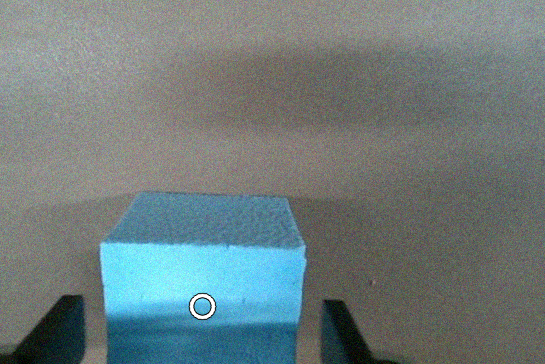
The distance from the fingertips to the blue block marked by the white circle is 5 centimeters.
